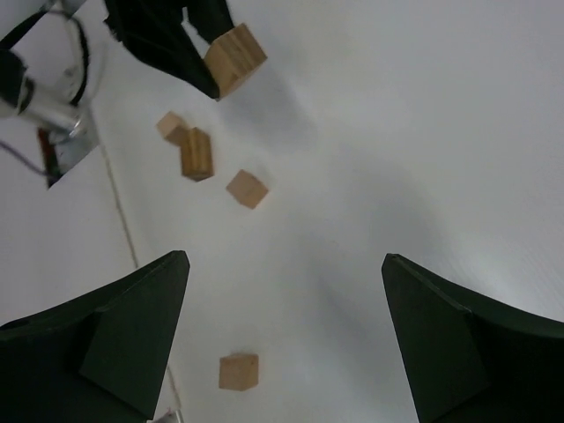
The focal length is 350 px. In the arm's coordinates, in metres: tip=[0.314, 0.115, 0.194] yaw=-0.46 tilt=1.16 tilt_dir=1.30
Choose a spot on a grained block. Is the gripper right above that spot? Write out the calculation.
Grained block: at (196, 159)
Going straight down, the gripper lands at: (372, 290)
Gap right in the image ≈ -0.198 m
Gap up in the image ≈ 0.162 m
Image right, in the arm's axes = (cos(yaw), sin(yaw)) = (cos(-0.46), sin(-0.46)) = (0.896, -0.444)
Image up, in the arm's axes = (-sin(yaw), cos(yaw)) = (0.444, 0.896)
Move = gap right × image right + gap up × image up = -0.198 × (0.896, -0.444) + 0.162 × (0.444, 0.896) = (-0.105, 0.233) m
Target = tip + move = (0.314, 0.115) + (-0.105, 0.233) = (0.209, 0.348) m
Length of the move = √((-0.105)² + 0.233²) = 0.256 m
Lined up (within 0.02 m)? 0.256 ≥ 0.02, so no
